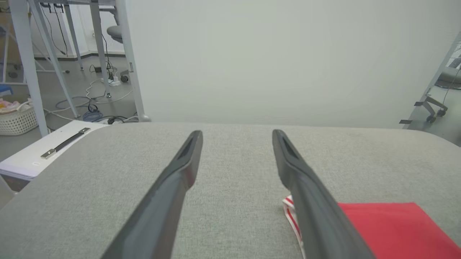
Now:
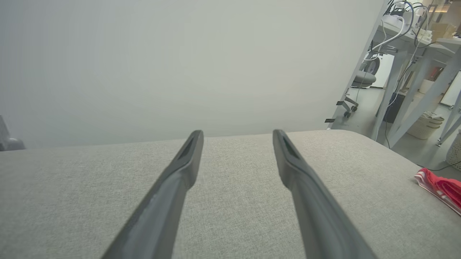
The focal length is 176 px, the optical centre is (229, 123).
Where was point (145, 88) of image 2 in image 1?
[233, 85]
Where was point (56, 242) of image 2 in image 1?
[211, 170]
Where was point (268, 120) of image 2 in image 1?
[335, 117]
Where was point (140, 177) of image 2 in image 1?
[246, 144]
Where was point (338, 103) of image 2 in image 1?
[416, 104]
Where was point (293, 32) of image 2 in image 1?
[369, 33]
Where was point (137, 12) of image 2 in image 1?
[236, 28]
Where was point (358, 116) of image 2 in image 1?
[447, 123]
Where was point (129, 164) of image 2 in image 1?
[236, 136]
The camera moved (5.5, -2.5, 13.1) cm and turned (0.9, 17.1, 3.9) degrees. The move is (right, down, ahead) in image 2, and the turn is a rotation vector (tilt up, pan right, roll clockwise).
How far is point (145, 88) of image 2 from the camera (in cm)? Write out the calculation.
Match in image 1: (233, 85)
Lens distortion: small
With the camera's turn undone = (233, 85) rotated by (-0.9, -17.1, -3.9) degrees = (177, 88)
Parallax in x = 177 - 145 = 32 px
Pixels from centre = 177 - 229 = -52 px
Depth = (focal length × move right - pixels from centre × move ahead) / parallax = (176 × 5.5 - (-52) × 13.1) / 32 = (968 - (-681.2)) / 32 = 1649.2 / 32 = 51.5 cm
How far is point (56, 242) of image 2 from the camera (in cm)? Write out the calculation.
Match in image 1: (211, 170)
Lens distortion: too large to triangulate
Estimated depth ≈ 16.4 cm
